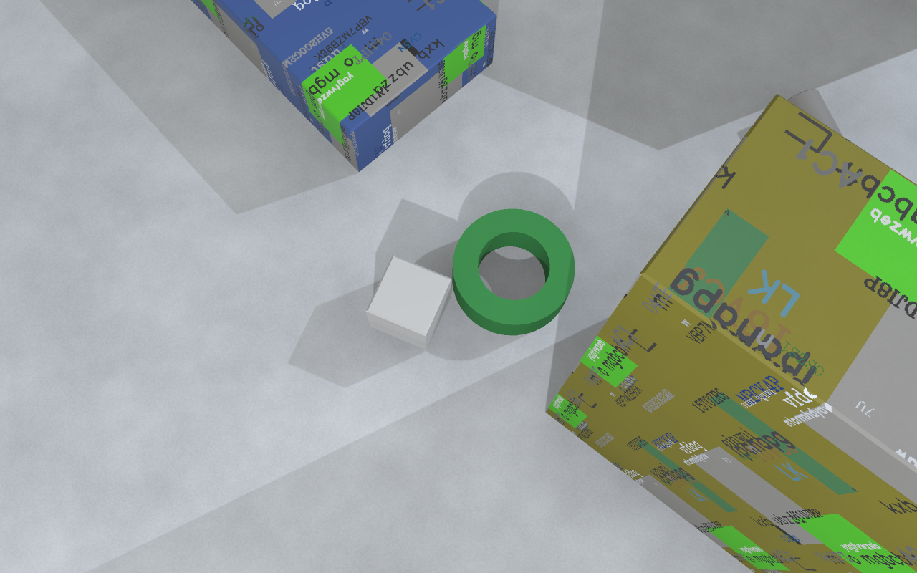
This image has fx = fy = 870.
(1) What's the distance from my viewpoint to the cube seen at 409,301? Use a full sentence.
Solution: From the lens, the cube seen at 409,301 is about 370 millimetres away.
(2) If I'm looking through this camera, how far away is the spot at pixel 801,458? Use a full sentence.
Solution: From the viewpoint of this photo, the spot at pixel 801,458 is 222 millimetres away.
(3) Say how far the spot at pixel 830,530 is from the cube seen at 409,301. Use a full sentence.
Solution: The Euclidean distance from the spot at pixel 830,530 to the cube seen at 409,301 measures 186 millimetres.
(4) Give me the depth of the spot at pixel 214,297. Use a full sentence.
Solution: Seen from the camera, the spot at pixel 214,297 lies at a depth of 398 millimetres.
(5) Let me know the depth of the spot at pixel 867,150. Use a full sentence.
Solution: The camera depth at the spot at pixel 867,150 is 425 millimetres.
